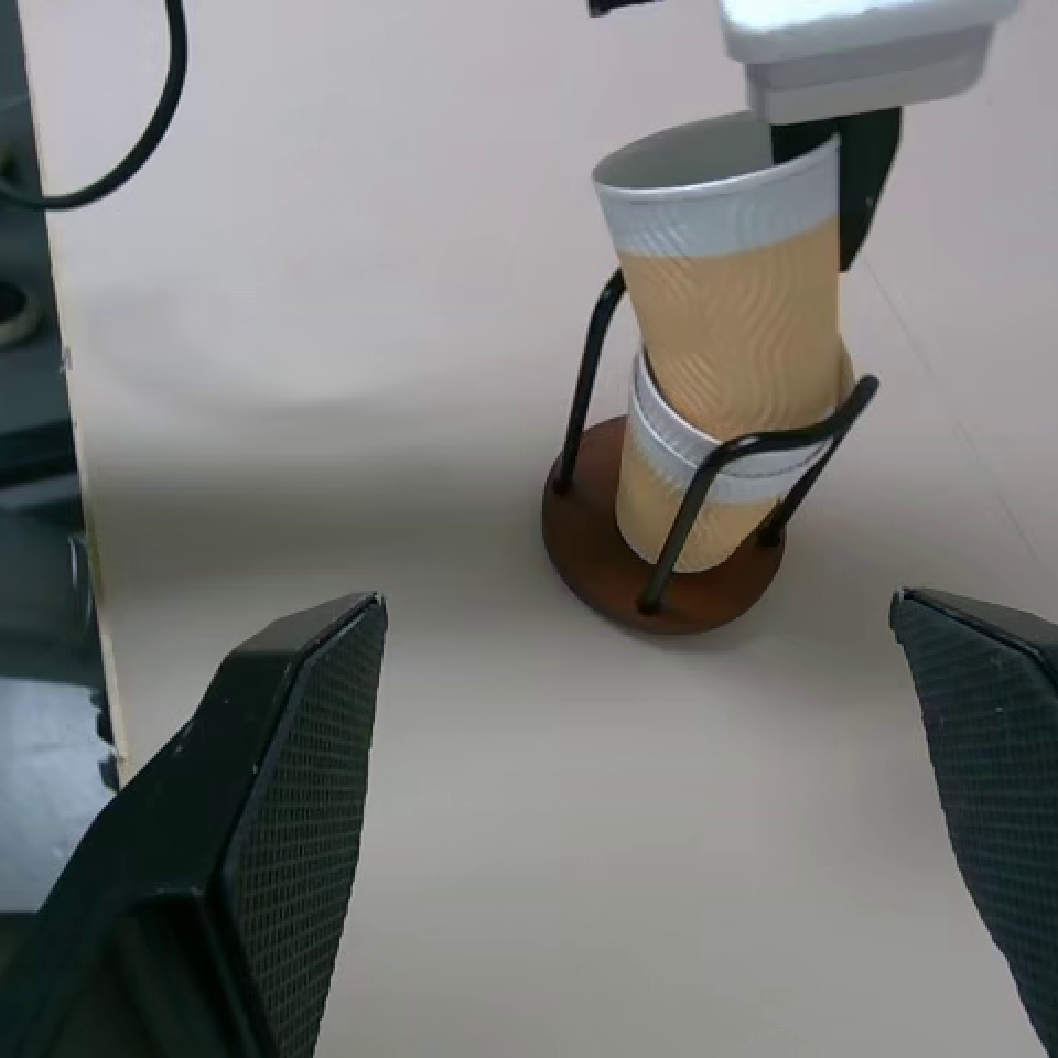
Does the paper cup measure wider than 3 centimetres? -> yes
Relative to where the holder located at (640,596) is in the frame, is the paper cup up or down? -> up
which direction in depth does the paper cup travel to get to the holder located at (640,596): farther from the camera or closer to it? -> farther
